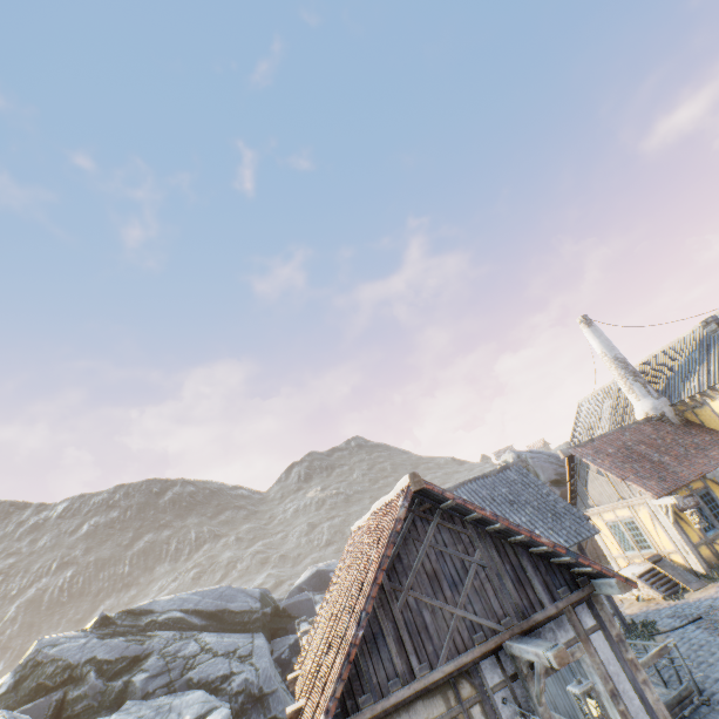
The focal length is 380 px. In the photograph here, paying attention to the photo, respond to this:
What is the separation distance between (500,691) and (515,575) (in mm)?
1808

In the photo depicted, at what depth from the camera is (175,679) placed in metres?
16.4

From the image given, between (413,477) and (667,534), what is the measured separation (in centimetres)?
1380

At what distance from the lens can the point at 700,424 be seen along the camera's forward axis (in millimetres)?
18391

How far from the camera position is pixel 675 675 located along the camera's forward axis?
9.16 meters

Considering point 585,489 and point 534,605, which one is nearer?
point 534,605

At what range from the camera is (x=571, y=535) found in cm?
1242

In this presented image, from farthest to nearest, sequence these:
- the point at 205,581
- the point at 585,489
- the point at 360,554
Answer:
the point at 205,581 > the point at 585,489 > the point at 360,554

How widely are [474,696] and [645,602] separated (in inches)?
468

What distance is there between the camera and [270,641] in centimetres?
2170

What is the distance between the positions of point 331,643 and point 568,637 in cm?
438

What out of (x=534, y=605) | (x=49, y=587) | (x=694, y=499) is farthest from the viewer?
(x=49, y=587)

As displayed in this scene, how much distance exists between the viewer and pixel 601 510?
1704 cm

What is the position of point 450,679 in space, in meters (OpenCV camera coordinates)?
(1.53, 5.40, 6.28)

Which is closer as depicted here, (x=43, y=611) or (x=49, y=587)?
(x=43, y=611)

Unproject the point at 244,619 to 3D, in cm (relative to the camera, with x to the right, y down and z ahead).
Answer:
(-684, 1549, 2201)

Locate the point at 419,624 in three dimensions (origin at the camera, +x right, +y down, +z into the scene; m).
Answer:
(1.02, 4.57, 6.42)

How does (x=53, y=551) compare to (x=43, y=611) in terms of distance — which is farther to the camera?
(x=53, y=551)

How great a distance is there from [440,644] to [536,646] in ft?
5.01

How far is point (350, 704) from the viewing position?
5.74m

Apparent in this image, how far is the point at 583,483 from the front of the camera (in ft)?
58.1

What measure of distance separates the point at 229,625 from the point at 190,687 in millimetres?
5600

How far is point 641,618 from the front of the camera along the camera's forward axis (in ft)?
41.7
